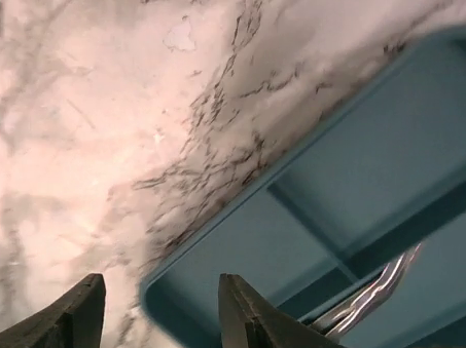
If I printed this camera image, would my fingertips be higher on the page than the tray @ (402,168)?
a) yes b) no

b

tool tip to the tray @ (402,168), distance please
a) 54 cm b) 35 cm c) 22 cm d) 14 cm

d

